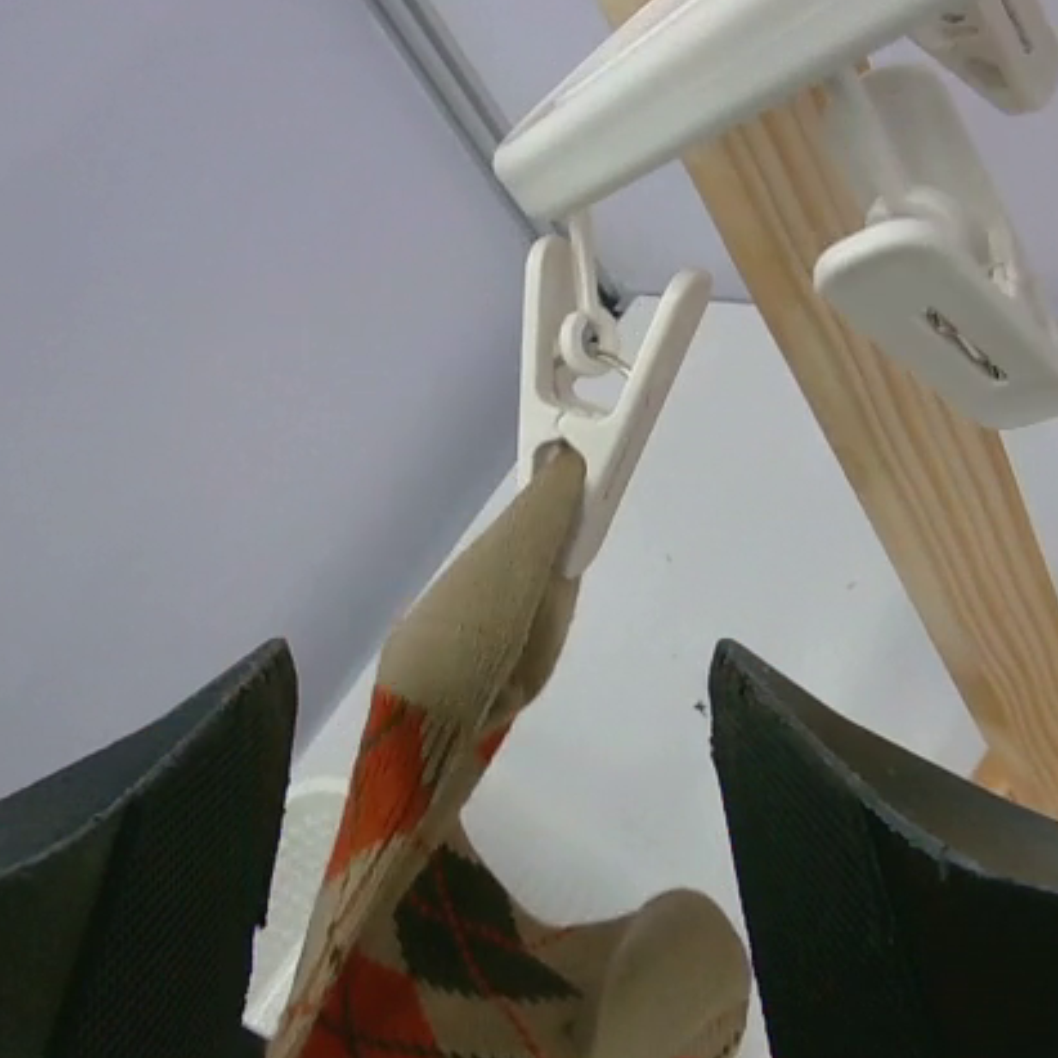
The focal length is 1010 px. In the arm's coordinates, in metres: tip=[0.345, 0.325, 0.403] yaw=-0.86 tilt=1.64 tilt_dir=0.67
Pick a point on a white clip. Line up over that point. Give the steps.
White clip: pixel (570, 338)
Where the gripper would land: below the image
Error right in the image: about 0.023 m
Error up in the image: about 0.048 m
Image right, in the arm's axes = (cos(yaw), sin(yaw)) = (cos(-0.86), sin(-0.86)) = (0.652, -0.758)
Image up, in the arm's axes = (-sin(yaw), cos(yaw)) = (0.758, 0.652)
Move = error right * image right + error up * image up = 0.023 * (0.652, -0.758) + 0.048 * (0.758, 0.652) = (0.051, 0.014) m
Goal = tip + move = (0.345, 0.325) + (0.051, 0.014) = (0.396, 0.339) m
Distance to move = sqrt(0.051^2 + 0.014^2) = 0.053 m
Lined up before the move (within 0.02 m)? 0.053 >= 0.02, so no
